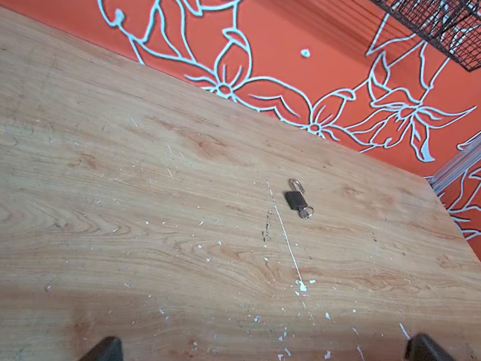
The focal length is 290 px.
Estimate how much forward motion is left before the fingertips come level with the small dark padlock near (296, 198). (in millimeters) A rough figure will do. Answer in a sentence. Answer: Projected onto the approach axis, the distance from the fingertips to the small dark padlock near (296, 198) comes to 353 mm.
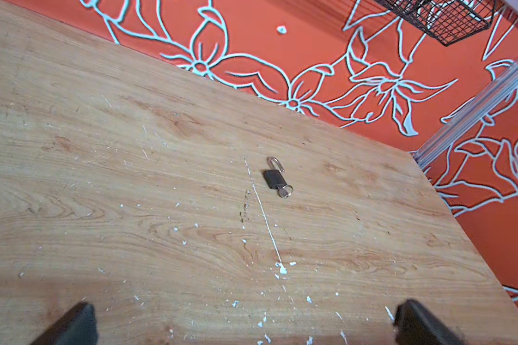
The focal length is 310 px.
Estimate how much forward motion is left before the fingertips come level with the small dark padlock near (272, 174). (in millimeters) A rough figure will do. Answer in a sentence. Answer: Projected onto the approach axis, the distance from the fingertips to the small dark padlock near (272, 174) comes to 355 mm.
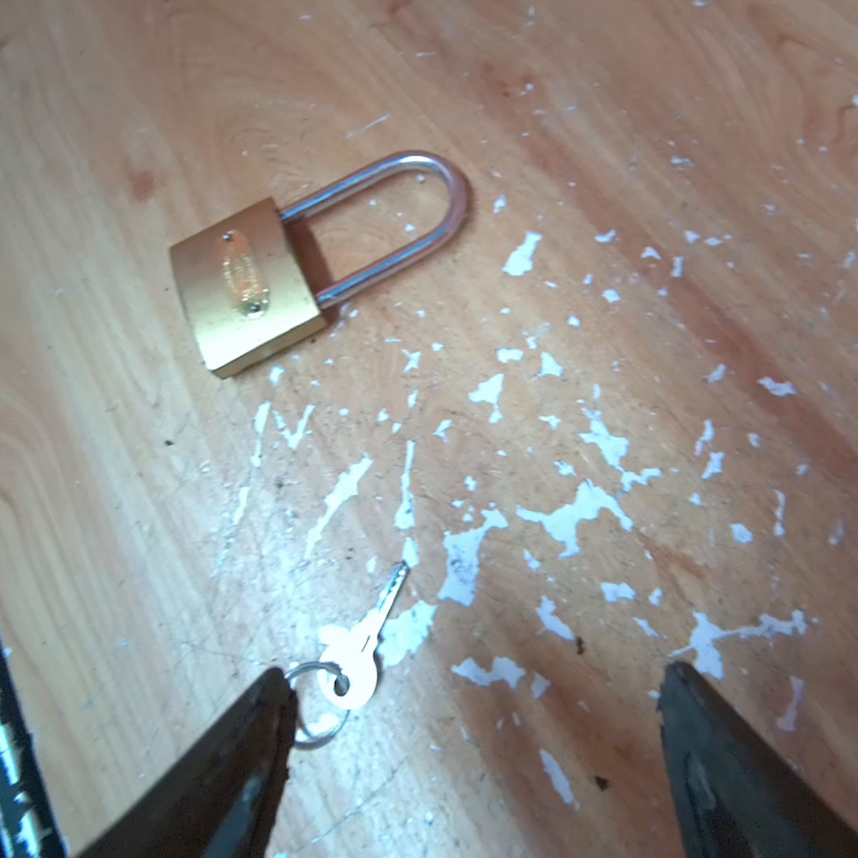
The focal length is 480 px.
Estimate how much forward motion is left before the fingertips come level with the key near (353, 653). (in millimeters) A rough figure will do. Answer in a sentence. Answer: Projected onto the approach axis, the distance from the fingertips to the key near (353, 653) comes to 46 mm.
